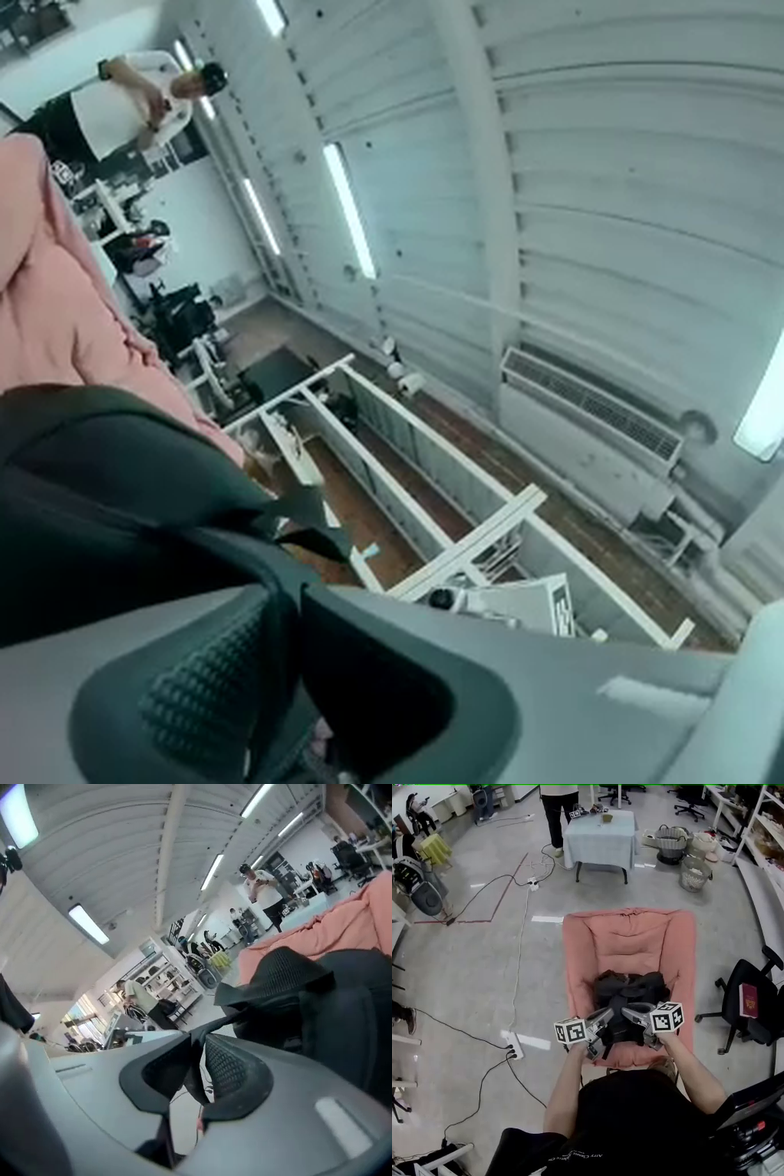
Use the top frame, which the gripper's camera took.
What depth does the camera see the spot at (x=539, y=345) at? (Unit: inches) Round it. 105 inches
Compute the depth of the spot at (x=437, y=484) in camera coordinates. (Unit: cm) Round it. 275 centimetres
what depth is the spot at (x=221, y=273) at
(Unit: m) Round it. 4.96 metres
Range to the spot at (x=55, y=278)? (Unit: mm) 251 millimetres
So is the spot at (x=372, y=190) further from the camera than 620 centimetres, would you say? Nope
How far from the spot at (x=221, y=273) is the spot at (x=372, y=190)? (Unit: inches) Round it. 122 inches
